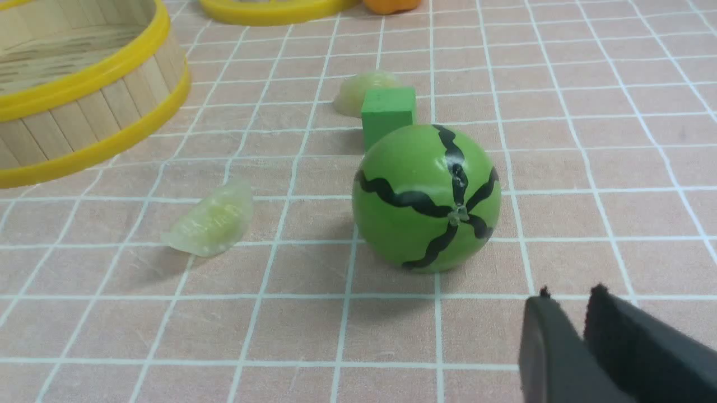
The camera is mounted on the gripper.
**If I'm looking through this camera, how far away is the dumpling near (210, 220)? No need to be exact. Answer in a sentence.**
The dumpling near (210, 220) appears at a camera distance of 12 inches.

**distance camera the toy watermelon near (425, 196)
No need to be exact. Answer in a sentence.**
The toy watermelon near (425, 196) lies at roughly 9 inches from the camera.

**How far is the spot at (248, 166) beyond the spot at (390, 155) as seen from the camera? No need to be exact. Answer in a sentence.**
Measured from the camera, the spot at (248, 166) sits behind the spot at (390, 155) by 5 inches.

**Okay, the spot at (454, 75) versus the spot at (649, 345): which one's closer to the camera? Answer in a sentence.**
Comparing the spot at (454, 75) and the spot at (649, 345), the smaller distance from the camera belongs to the spot at (649, 345).

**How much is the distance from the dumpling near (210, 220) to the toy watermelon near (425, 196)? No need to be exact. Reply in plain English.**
Straight-line distance, the dumpling near (210, 220) to the toy watermelon near (425, 196): 6 inches.

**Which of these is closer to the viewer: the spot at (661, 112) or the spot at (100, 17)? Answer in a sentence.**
Between the spot at (661, 112) and the spot at (100, 17), the one more in the foreground is the spot at (661, 112).

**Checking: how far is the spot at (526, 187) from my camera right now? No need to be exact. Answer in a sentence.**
From where the picture was taken, the spot at (526, 187) is about 13 inches away.

